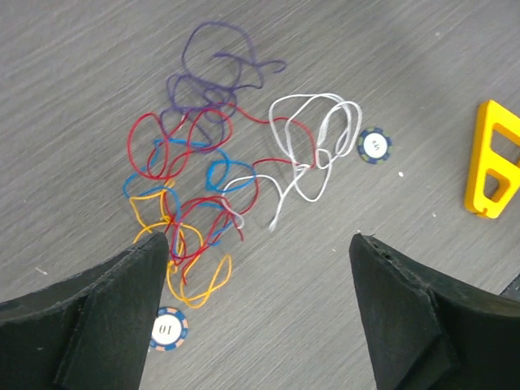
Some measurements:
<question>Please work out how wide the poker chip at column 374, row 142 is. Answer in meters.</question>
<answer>Approximately 0.041 meters.</answer>
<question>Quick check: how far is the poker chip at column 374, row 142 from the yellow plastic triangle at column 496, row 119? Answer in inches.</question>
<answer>Best guess: 6.0 inches.</answer>
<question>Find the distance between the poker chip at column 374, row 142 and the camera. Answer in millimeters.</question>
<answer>382 millimeters, roughly.</answer>
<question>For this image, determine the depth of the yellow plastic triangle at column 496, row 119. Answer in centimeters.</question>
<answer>I'd say 40.3 centimeters.</answer>
